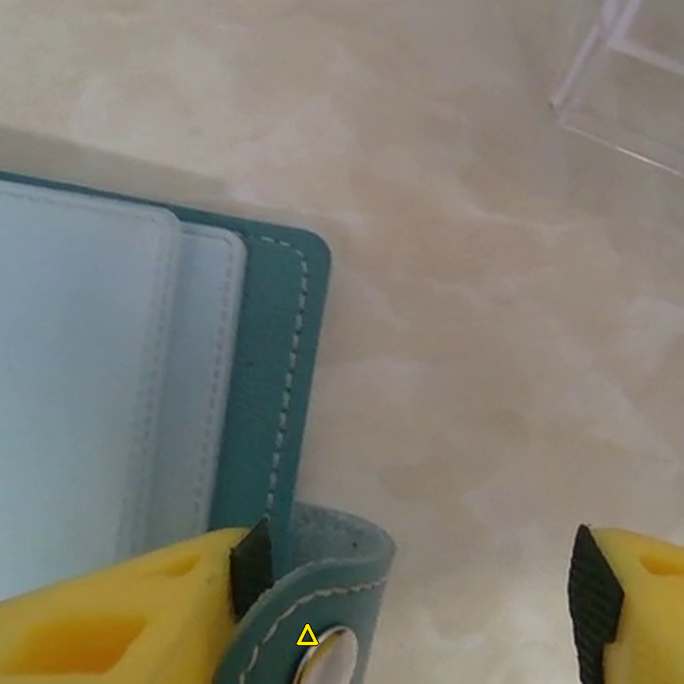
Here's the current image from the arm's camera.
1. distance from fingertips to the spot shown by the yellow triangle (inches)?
0.7 inches
